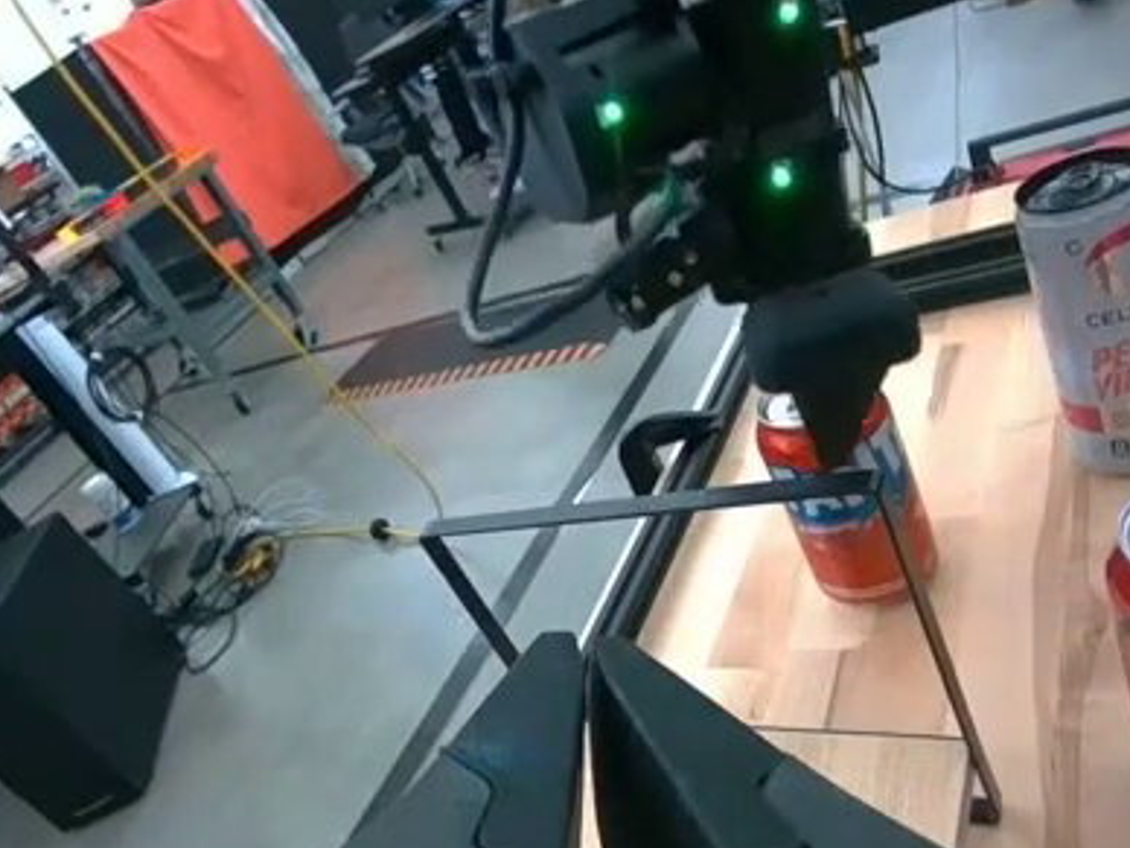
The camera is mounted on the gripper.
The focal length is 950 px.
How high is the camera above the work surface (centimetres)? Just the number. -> 36.5
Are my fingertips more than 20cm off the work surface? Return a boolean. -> True
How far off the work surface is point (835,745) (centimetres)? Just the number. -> 4.3
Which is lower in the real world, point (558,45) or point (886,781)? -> point (886,781)
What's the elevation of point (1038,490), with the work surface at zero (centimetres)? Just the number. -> 0.0
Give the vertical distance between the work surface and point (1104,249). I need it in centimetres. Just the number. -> 13.3
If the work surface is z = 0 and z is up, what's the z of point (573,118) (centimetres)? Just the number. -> 30.2
